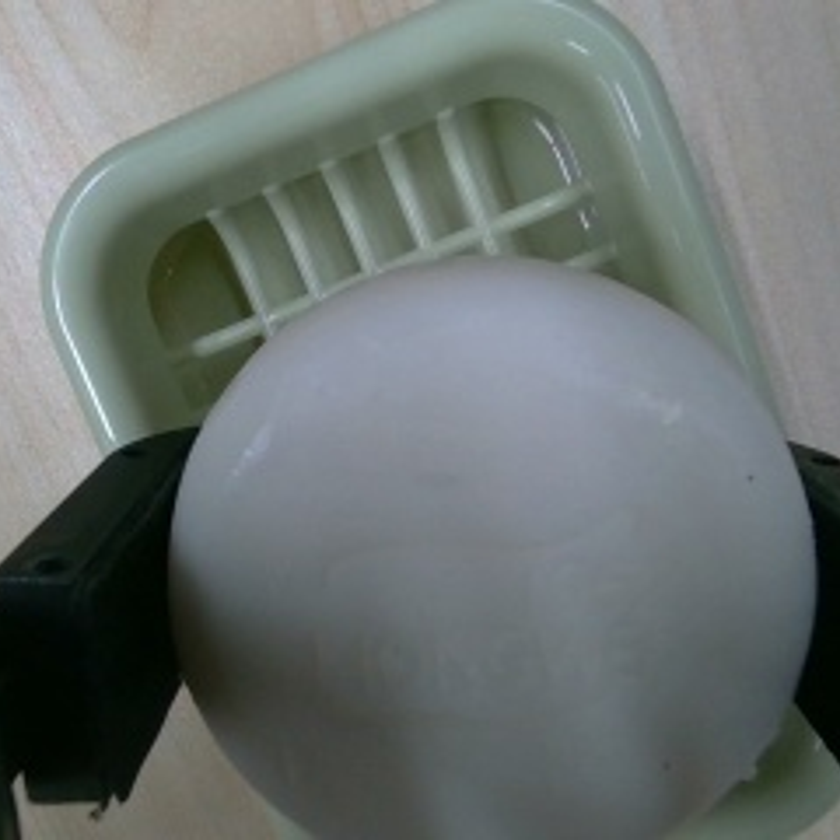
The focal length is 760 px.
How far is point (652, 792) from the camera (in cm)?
7.0
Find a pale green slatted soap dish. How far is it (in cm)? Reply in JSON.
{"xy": [470, 134], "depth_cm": 11.5}
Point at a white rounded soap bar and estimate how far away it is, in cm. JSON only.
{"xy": [491, 551], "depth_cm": 6.5}
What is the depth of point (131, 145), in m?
0.095
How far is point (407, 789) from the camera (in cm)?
6.9
